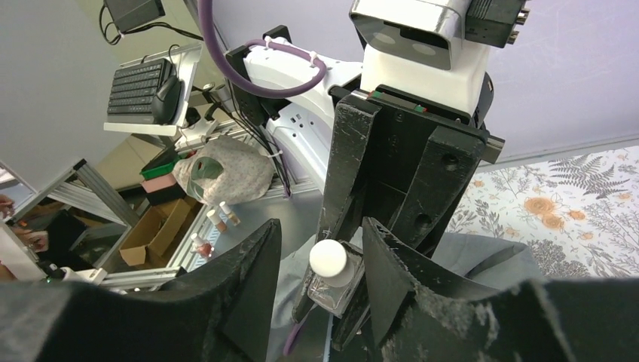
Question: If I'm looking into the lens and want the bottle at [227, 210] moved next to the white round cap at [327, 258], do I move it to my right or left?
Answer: left

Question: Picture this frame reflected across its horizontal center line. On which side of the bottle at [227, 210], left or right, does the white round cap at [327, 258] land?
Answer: right

